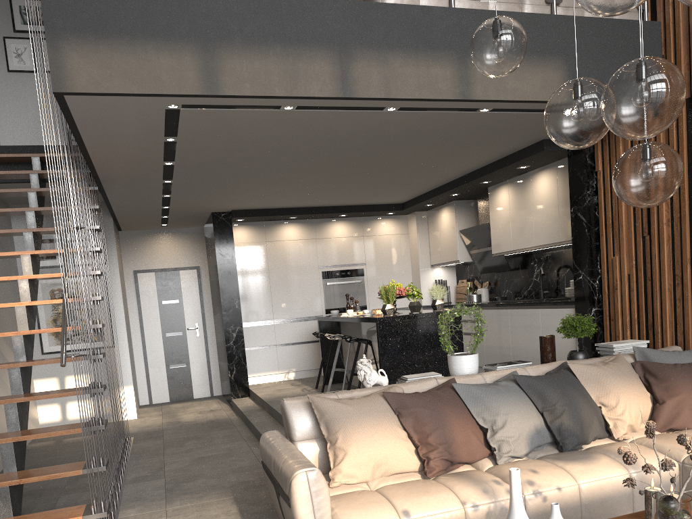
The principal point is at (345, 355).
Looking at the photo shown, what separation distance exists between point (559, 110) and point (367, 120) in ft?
8.34

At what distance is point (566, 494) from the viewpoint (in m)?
2.96

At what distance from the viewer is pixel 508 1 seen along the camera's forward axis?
420 cm

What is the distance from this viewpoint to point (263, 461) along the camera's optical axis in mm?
3353

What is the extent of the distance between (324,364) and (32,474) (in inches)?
167

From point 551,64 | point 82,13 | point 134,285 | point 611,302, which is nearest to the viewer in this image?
point 82,13

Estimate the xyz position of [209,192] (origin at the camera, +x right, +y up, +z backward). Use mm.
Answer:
(-1497, 1798, -6502)

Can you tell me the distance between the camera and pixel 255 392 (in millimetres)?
7692

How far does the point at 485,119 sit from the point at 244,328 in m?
4.81

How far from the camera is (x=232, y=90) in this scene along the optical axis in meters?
3.59

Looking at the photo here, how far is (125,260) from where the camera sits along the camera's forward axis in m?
8.88

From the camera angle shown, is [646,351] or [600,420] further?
[646,351]

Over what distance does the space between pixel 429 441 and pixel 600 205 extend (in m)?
3.35

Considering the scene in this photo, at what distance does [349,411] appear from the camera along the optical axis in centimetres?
324

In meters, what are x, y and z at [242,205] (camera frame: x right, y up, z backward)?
(-1.32, 1.92, -7.55)

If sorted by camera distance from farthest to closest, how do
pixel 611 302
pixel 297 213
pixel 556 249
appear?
pixel 297 213, pixel 556 249, pixel 611 302

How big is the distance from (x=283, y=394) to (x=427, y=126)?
150 inches

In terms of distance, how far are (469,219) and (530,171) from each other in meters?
1.75

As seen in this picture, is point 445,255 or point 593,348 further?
point 445,255

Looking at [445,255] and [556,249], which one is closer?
[556,249]

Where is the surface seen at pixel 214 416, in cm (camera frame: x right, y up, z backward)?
(-169, -78, -759)

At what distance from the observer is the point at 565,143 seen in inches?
83.0

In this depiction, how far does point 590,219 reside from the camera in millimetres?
5373
